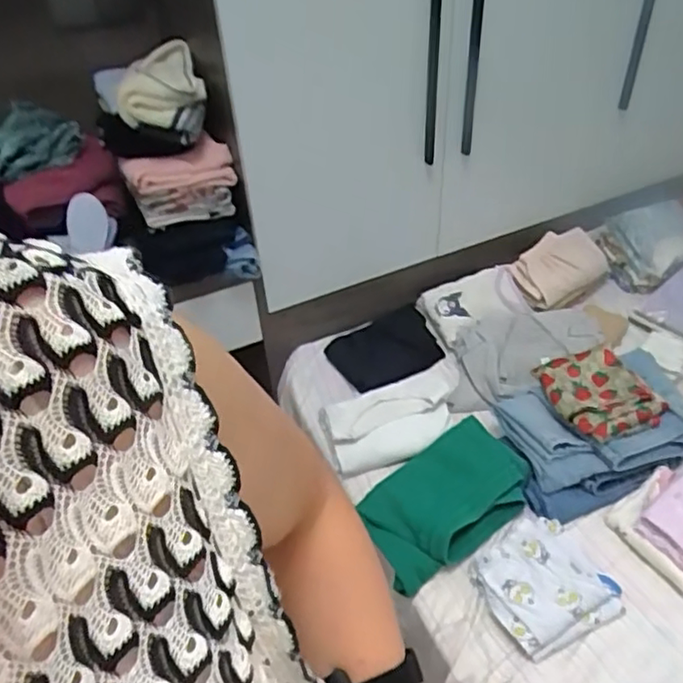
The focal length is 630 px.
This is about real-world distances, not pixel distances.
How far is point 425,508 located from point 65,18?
1.141m

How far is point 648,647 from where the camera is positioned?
886 millimetres

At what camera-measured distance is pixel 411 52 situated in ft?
2.943

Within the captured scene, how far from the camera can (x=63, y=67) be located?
4.166 feet

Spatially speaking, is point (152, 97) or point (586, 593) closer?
point (586, 593)

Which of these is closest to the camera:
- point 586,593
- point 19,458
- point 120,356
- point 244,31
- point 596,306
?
point 19,458

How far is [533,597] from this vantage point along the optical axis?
0.902 metres

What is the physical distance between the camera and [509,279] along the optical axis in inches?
55.66

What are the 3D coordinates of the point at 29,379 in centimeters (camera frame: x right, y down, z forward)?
(-8.0, 1.0, 16.2)

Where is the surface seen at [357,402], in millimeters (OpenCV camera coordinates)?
(31, 121, 1249)

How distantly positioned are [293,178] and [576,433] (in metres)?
0.804

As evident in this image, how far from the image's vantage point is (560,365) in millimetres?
1113

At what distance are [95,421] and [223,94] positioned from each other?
1.018 m

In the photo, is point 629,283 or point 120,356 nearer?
point 120,356

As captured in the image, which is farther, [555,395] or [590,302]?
[590,302]

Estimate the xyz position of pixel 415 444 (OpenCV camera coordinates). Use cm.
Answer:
(13.6, 19.0, 116.4)

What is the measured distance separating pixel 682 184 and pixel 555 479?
4.483 feet

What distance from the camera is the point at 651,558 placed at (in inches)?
37.89

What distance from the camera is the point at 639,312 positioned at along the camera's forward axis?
136.0 centimetres

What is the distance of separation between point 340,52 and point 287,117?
10.26 inches

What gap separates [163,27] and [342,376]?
0.787 metres

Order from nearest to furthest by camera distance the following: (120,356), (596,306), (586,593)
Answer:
(120,356) → (586,593) → (596,306)

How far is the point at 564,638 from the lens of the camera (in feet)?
2.927
